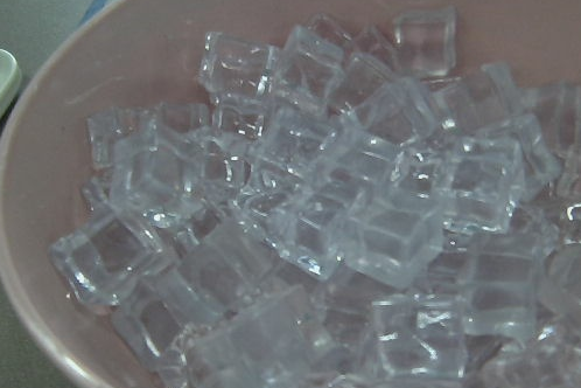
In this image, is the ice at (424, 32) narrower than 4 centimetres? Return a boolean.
True

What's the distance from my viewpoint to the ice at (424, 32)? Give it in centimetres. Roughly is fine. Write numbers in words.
Twenty-two centimetres

